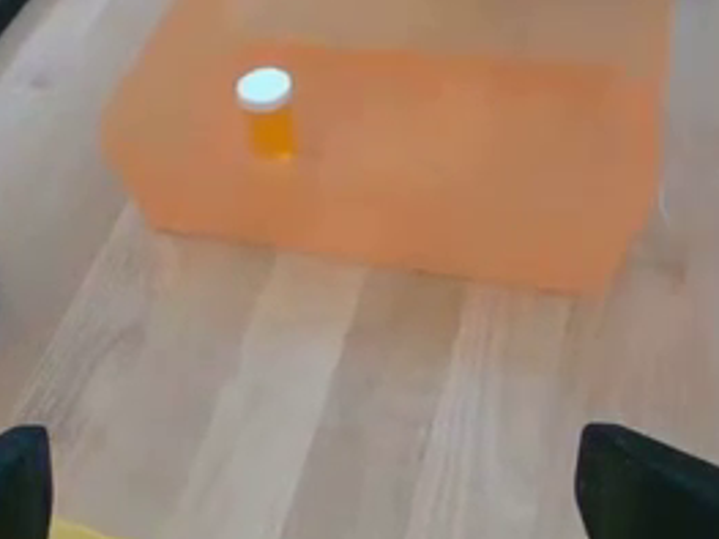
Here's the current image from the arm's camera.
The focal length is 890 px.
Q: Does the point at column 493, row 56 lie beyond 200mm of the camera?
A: yep
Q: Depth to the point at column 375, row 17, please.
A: 536mm
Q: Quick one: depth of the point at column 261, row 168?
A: 405mm
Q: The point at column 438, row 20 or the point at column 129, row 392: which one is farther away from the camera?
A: the point at column 438, row 20
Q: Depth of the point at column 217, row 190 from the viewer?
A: 423mm
